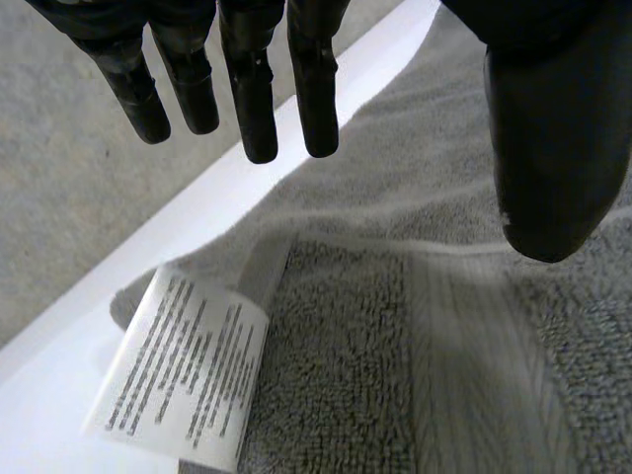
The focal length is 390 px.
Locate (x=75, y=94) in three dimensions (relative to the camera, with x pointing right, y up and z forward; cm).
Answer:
(-30.0, 18.2, 47.8)

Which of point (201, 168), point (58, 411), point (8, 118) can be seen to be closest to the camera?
point (58, 411)

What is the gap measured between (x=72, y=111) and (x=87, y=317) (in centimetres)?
27.3

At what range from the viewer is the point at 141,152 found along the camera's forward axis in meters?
0.532

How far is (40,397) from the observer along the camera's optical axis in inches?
12.19

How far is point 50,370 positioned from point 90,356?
0.144 ft

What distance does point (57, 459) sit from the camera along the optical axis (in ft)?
0.826

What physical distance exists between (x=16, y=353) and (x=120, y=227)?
19.0cm

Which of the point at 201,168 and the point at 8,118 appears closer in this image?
the point at 8,118

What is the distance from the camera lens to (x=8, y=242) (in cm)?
46.9

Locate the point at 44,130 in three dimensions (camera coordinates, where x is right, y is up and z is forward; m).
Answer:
(-0.332, 0.134, 0.468)

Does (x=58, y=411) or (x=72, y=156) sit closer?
(x=58, y=411)

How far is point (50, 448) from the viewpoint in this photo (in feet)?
0.862

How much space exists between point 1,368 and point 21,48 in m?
0.367

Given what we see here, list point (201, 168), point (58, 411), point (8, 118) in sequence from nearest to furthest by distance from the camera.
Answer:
point (58, 411) → point (8, 118) → point (201, 168)

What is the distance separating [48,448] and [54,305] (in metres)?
0.290

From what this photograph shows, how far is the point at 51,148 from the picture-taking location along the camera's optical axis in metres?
0.475

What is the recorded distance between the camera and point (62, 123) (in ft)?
1.564

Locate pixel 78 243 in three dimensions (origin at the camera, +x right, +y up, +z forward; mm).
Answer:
(-316, -4, 510)

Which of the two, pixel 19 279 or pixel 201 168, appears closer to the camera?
pixel 19 279

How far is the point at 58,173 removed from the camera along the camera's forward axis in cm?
48.4

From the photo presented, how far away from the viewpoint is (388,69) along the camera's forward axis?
463mm

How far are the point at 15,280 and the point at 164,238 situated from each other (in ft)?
0.668
